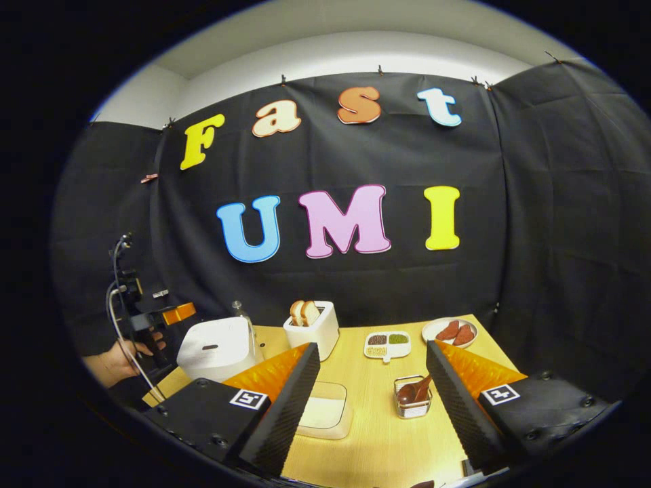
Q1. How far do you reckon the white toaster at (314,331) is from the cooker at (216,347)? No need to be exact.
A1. 32 cm

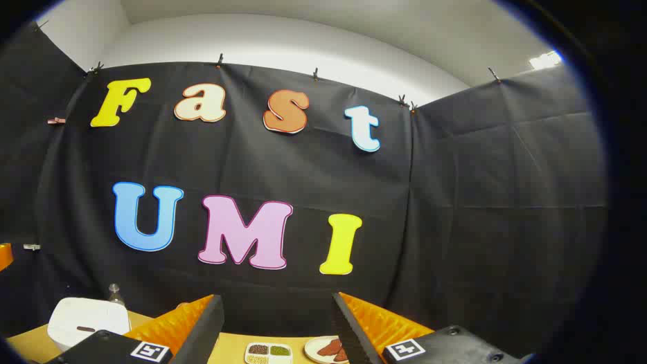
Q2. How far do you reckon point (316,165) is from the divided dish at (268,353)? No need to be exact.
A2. 88 cm

